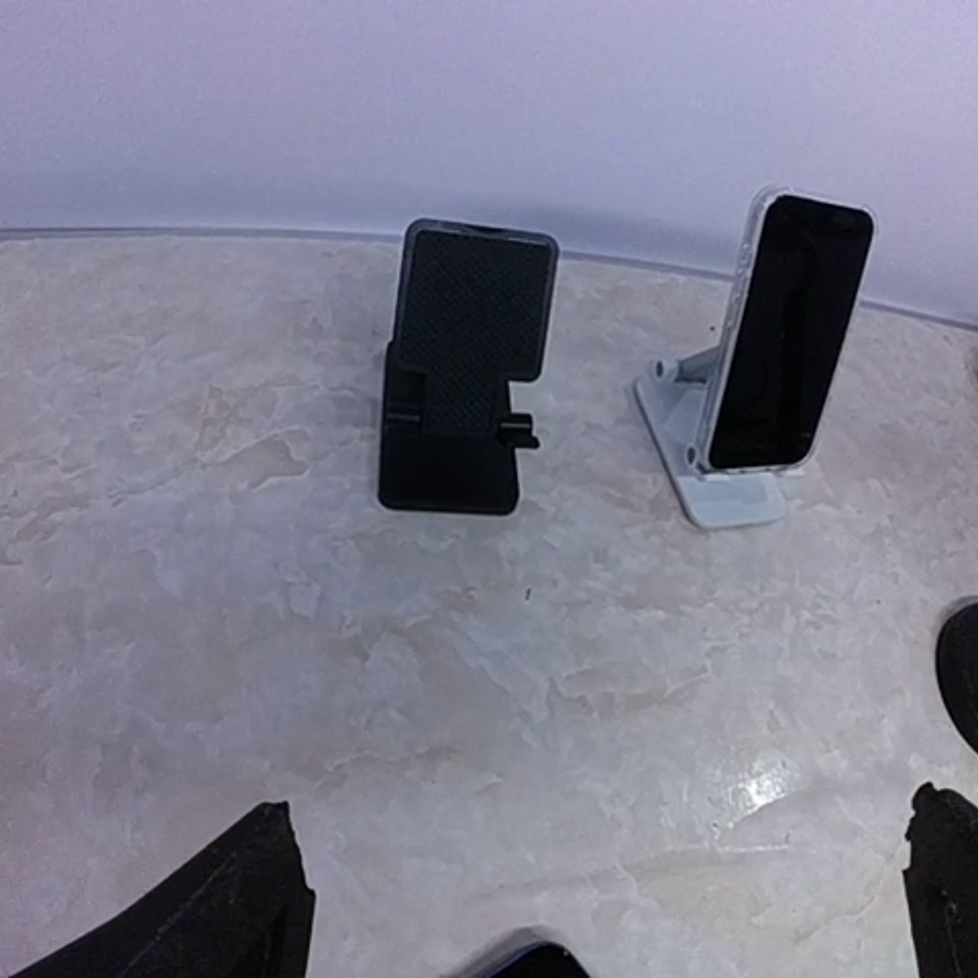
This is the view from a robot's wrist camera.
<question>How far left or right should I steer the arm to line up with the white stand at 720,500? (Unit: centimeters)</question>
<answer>Right: 6.9 centimeters.</answer>
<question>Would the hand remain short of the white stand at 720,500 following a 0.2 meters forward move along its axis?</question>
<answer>Yes.</answer>
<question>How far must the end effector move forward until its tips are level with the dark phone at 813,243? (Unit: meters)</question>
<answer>0.275 meters.</answer>
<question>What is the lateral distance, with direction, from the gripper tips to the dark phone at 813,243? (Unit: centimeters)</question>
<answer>Right: 10.4 centimeters.</answer>
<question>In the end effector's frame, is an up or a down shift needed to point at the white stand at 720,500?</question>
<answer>Down.</answer>
